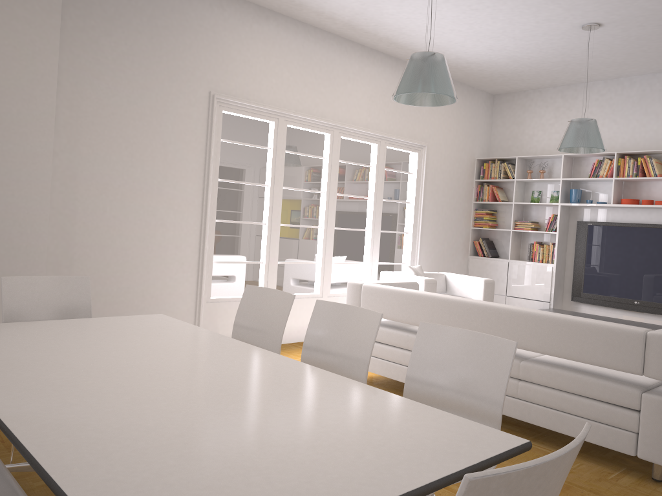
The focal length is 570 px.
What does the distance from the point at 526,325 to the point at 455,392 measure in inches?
64.1

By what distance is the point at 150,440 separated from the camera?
1.53m

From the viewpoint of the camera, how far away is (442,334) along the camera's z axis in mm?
2490

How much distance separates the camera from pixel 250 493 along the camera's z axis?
1.27 meters

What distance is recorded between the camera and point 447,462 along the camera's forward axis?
1517 mm

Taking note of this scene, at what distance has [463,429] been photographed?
1.78m

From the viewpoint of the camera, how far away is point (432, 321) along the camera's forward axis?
4342mm

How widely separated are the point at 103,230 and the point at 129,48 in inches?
62.1

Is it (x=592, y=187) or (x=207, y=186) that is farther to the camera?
(x=592, y=187)

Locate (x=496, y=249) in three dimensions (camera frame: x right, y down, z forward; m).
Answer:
(2.46, 0.20, 8.54)

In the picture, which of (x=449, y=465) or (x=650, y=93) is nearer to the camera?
(x=449, y=465)

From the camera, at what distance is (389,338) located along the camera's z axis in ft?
15.3

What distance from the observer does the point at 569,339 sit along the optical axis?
11.7ft

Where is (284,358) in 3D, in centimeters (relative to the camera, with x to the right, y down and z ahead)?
(-21, 55, 255)

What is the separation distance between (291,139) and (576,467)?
418cm

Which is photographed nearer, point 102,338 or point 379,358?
point 102,338

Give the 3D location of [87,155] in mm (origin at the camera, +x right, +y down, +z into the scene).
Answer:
(-2010, -662, 4733)

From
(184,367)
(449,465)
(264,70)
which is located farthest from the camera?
(264,70)

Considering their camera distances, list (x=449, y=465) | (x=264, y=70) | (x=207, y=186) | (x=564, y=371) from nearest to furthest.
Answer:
(x=449, y=465)
(x=564, y=371)
(x=207, y=186)
(x=264, y=70)

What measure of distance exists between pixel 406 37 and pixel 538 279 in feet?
12.1

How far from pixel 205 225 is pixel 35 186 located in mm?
1582

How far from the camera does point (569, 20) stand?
562cm

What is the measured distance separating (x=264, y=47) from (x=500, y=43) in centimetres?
265
